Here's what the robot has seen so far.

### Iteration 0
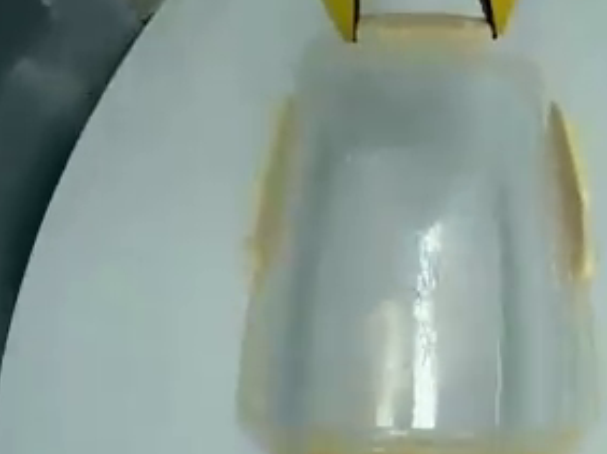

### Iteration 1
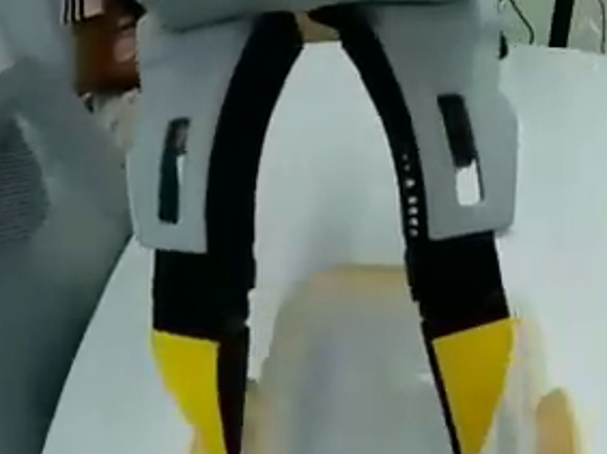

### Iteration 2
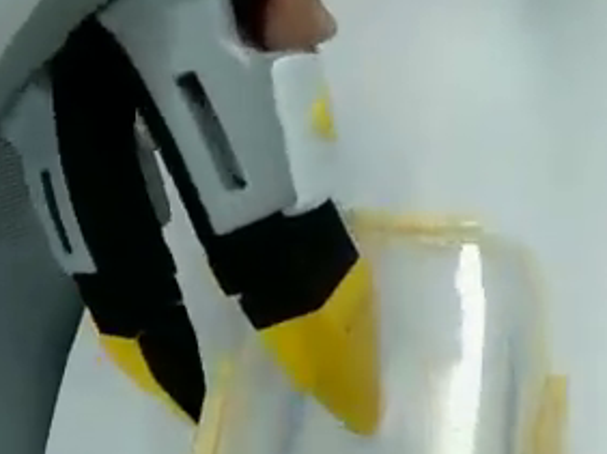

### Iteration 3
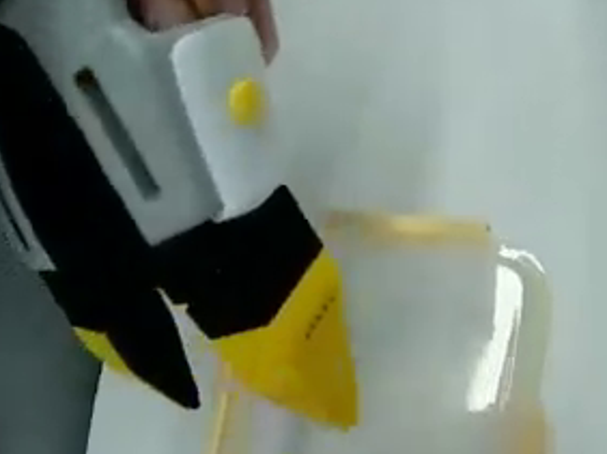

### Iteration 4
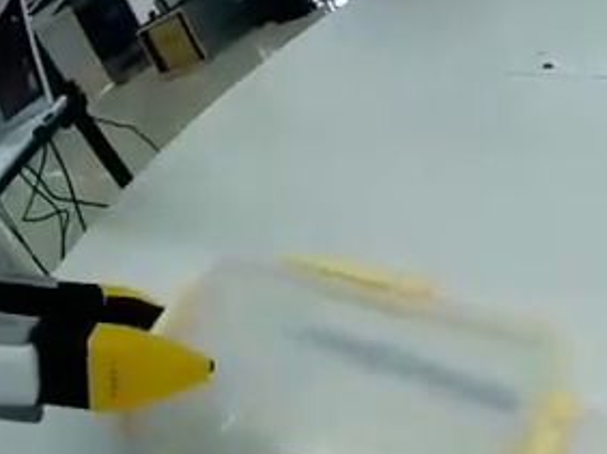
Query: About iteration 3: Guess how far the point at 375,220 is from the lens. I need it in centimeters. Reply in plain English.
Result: The camera is 24.9 cm from the point at 375,220.
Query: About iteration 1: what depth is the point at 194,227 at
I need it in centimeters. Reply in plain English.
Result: Somewhere near 11.6 cm.
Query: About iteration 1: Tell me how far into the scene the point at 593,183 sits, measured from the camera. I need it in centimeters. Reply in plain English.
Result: 30.3 cm or so.
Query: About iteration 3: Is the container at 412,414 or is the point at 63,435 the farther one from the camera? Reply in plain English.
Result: The point at 63,435 sits farther back.
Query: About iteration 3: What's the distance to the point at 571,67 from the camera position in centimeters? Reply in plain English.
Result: I'd estimate 24.3 cm.
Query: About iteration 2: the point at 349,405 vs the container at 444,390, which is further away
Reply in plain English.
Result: The container at 444,390, it's more distant.
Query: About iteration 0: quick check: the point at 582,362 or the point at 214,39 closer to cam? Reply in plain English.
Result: Looks like the point at 582,362.
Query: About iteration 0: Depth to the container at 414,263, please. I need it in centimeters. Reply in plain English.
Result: It's about 21.4 cm away.
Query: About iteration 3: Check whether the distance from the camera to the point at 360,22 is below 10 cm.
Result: no
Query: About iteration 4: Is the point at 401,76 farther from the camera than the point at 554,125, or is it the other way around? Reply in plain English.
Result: The point at 401,76, I'd say.
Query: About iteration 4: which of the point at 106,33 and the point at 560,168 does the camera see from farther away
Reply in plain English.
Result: It's the point at 106,33.
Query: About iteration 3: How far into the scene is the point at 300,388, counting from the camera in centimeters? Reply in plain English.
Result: The depth is 9.0 cm.
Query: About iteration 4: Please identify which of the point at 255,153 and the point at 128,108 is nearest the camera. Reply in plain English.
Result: The point at 255,153.
